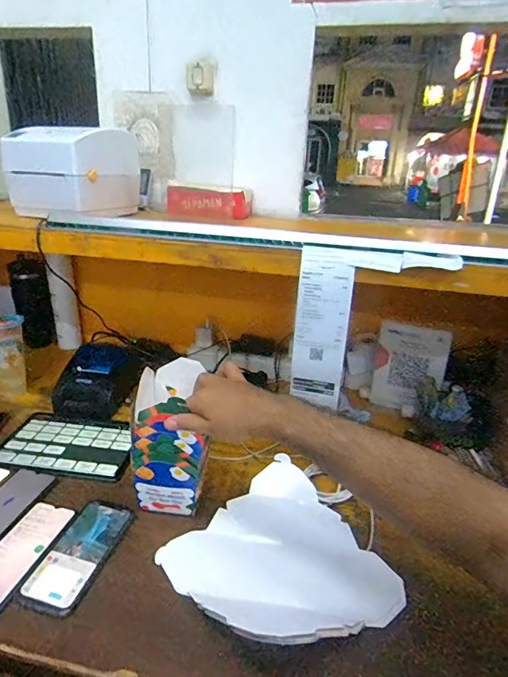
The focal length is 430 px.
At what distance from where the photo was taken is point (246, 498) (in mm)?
663

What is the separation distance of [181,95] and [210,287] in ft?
1.48

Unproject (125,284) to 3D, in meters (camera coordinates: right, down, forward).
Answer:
(-0.345, -0.146, 1.128)

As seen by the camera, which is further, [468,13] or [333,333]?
[468,13]

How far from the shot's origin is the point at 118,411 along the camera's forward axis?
89.6 cm

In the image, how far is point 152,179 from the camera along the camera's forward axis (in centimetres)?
102.4

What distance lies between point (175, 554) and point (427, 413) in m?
0.54

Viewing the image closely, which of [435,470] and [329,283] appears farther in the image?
[329,283]

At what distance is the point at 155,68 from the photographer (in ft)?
3.14

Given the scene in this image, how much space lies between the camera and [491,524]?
1.338 feet

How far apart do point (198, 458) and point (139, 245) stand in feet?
1.15

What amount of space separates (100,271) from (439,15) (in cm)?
97.6

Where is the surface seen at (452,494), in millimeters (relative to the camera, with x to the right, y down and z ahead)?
(196, 153, 429)

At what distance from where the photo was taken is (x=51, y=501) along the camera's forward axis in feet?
2.21

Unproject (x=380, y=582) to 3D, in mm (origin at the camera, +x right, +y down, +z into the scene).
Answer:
(165, 320, 573)

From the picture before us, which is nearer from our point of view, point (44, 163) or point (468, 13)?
point (44, 163)

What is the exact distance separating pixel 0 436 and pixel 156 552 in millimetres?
442

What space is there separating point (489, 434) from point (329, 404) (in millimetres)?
326

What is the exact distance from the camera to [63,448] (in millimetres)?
791

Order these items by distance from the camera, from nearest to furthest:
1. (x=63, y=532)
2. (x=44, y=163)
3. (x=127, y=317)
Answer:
(x=63, y=532) → (x=44, y=163) → (x=127, y=317)

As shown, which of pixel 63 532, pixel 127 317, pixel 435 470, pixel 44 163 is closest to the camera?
pixel 435 470

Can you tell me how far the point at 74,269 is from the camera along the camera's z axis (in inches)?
43.34

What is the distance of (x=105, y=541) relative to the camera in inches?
23.81
